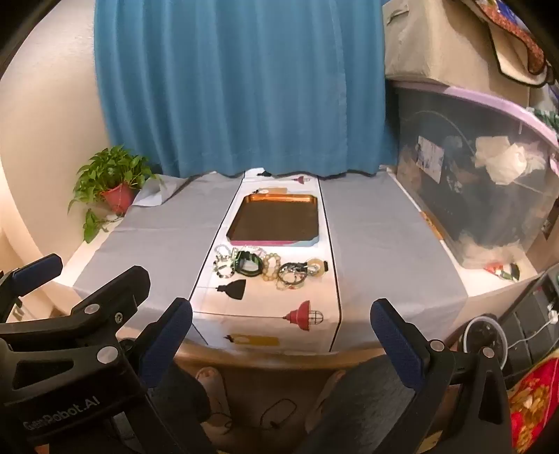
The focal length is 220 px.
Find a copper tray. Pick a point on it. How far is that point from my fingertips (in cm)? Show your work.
Where the fingertips would meet: pixel (281, 295), depth ~ 12.9 cm
Copper tray: pixel (265, 219), depth ~ 66.2 cm
Forward = object depth - fingertip depth = 66.2 - 12.9 = 53.3 cm
Right of the fingertips ~ -4.7 cm
Down from the fingertips ~ -8.7 cm
Straight-line distance = sqrt(forward**2 + right**2 + down**2) = sqrt(53.3**2 + (-4.7)**2 + (-8.7)**2) = 54.2 cm
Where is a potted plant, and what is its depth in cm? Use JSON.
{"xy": [115, 172], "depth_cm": 66.2}
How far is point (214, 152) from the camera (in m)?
0.881
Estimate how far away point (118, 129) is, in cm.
74.4
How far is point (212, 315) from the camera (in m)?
0.411
